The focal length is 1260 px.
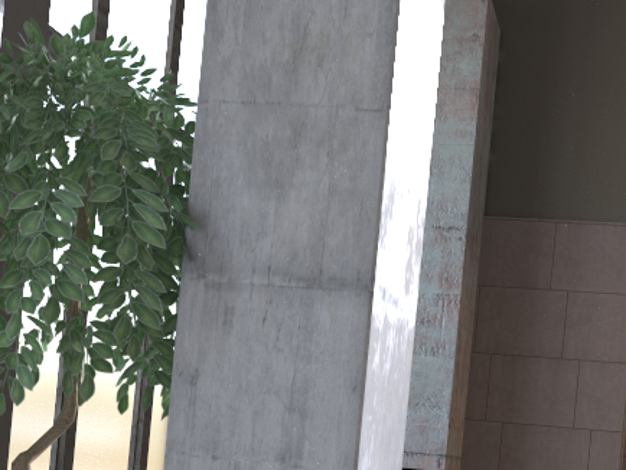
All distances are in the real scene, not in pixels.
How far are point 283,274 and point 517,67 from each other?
7461 millimetres

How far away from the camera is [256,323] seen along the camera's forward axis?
257 cm

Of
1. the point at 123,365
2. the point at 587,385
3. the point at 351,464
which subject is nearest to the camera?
the point at 351,464

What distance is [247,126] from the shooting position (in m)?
2.66

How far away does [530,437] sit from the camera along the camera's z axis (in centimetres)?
919

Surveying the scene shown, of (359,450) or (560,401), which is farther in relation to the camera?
(560,401)

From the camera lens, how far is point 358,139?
8.50ft

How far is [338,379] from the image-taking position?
8.23 feet

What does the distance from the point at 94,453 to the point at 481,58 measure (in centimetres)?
409

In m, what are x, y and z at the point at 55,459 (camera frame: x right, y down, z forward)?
(-1.24, 1.07, 6.03)

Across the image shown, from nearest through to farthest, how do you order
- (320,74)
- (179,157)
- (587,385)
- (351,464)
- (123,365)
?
(351,464)
(320,74)
(179,157)
(123,365)
(587,385)

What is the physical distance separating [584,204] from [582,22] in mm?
1348

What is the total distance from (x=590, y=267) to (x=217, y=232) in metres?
7.05

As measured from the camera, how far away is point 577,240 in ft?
30.8

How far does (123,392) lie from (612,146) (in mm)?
6898

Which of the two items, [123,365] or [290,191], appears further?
[123,365]

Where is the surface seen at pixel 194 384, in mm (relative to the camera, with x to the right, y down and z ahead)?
(-244, 304, 2582)

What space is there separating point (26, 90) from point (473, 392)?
685 cm

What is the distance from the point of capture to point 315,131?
2.62m

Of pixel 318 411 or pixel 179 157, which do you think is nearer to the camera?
pixel 318 411

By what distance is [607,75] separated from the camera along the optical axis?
9573 millimetres

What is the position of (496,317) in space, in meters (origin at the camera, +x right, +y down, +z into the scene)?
(1.37, 0.62, 9.42)

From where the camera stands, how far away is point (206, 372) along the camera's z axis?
8.46 feet
